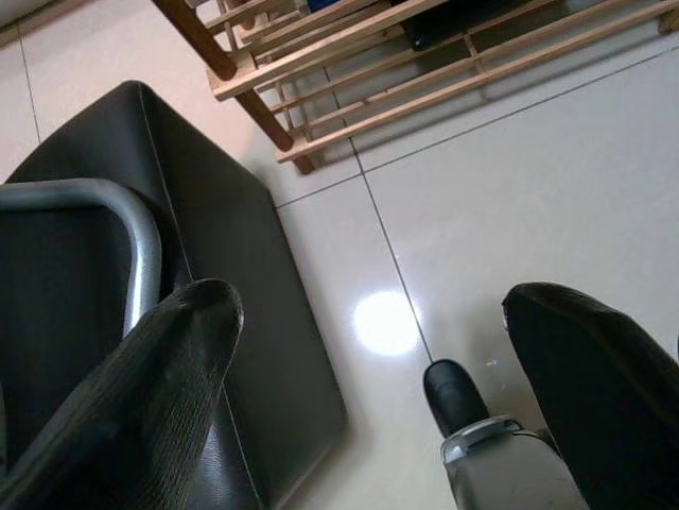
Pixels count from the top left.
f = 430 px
> Depth to the point at (434, 334), please. Use inches. Reply in plain English.
The camera sees the point at (434, 334) at a depth of 26.1 in.
> How far from the camera would you say the point at (538, 264) is in inches? Reply in plain English.
The point at (538, 264) sits 25.4 in from the camera.
> If I'm looking through this camera, how far away is the point at (363, 355) in inches? Reply in plain English.
The estimated depth of the point at (363, 355) from the camera is 26.6 in.
> If I'm looking through this camera, how far away is the point at (557, 429) in inches? Reply in plain English.
The depth of the point at (557, 429) is 3.3 in.
> How far from the camera would you say the point at (591, 31) is in inches? Reply in plain English.
The distance between the lens and the point at (591, 31) is 26.3 in.
> What's the depth to the point at (408, 215) in inches? Reply in plain English.
From where the picture was taken, the point at (408, 215) is about 27.5 in away.
> camera to the point at (629, 420) distance pls
Use inches. Reply in plain English.
The range from the camera to the point at (629, 420) is 2.6 in.
